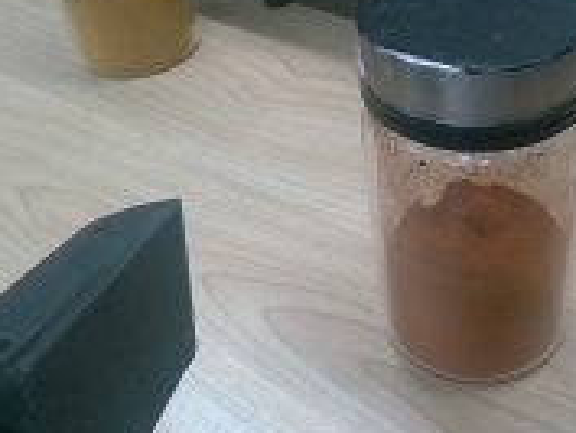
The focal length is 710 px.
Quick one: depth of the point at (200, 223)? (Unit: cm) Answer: Approximately 30 cm.
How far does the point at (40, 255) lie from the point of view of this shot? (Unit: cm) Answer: Approximately 30 cm.
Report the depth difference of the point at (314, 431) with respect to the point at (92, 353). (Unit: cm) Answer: Approximately 14 cm.
